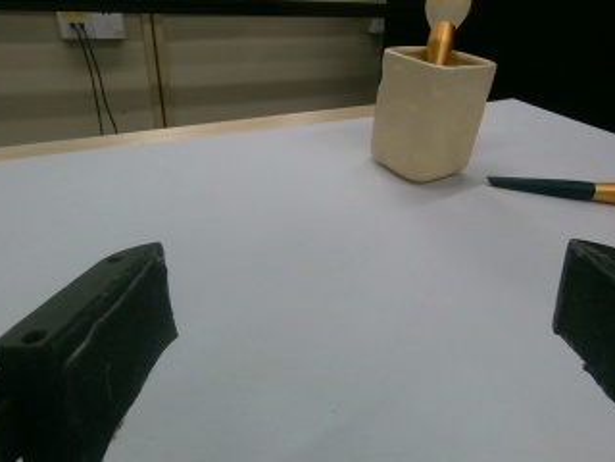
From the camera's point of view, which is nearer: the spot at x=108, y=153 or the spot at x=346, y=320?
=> spot at x=346, y=320
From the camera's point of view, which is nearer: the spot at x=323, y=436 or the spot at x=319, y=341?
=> spot at x=323, y=436
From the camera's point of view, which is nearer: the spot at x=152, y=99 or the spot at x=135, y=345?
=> spot at x=135, y=345
